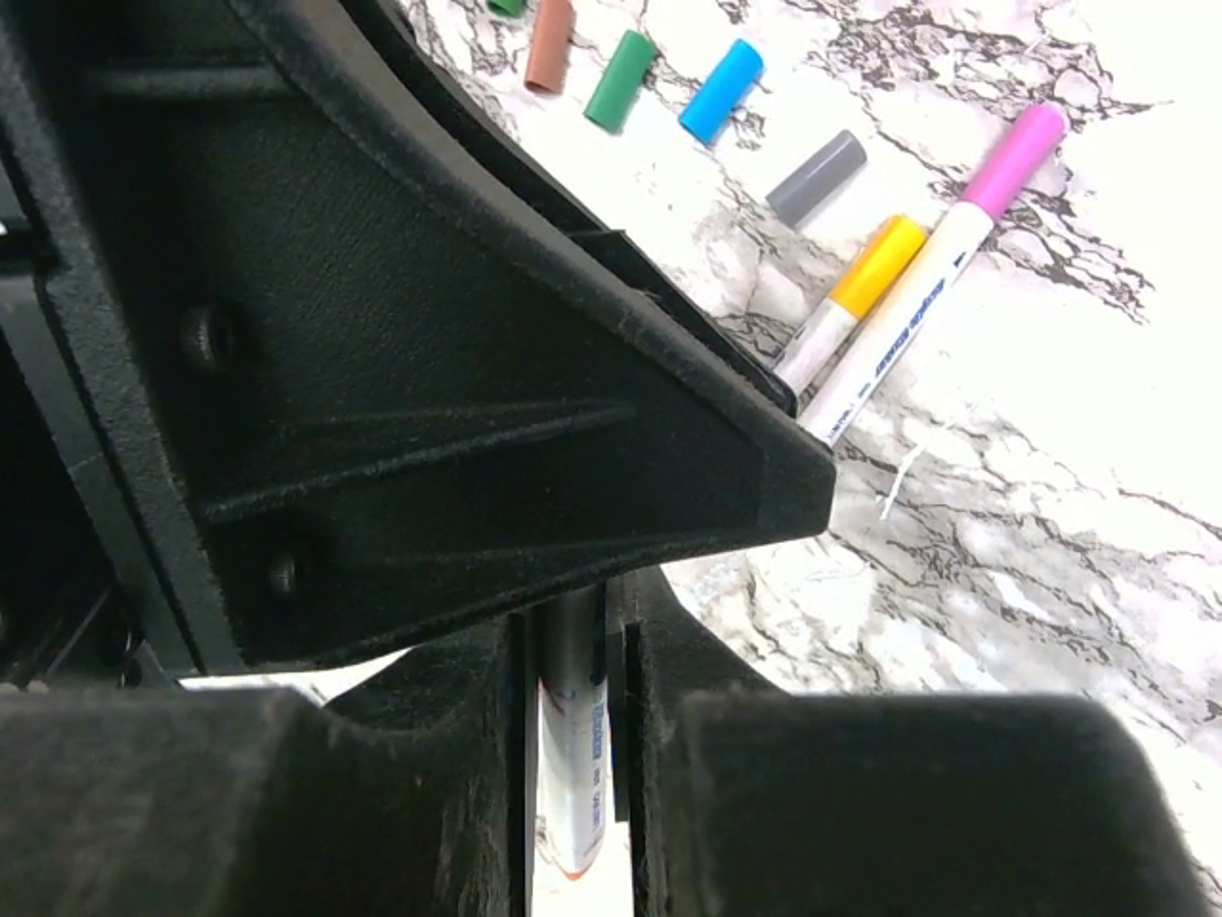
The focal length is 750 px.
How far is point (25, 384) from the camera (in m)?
0.068
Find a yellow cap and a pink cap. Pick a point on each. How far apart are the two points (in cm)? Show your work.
Yellow cap: pixel (898, 243), depth ≈ 21.8 cm
Pink cap: pixel (1041, 125), depth ≈ 20.1 cm
Offset in the image plane ≈ 4.3 cm
Depth offset = 21.8 − 20.1 = 1.7 cm
Distance = √(offset in the image plane² + depth offset²) = √(4.3² + 1.7²) = 4.6 cm
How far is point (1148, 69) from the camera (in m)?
0.198
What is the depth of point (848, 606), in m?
0.237
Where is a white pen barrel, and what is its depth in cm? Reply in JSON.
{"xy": [965, 228], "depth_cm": 21.0}
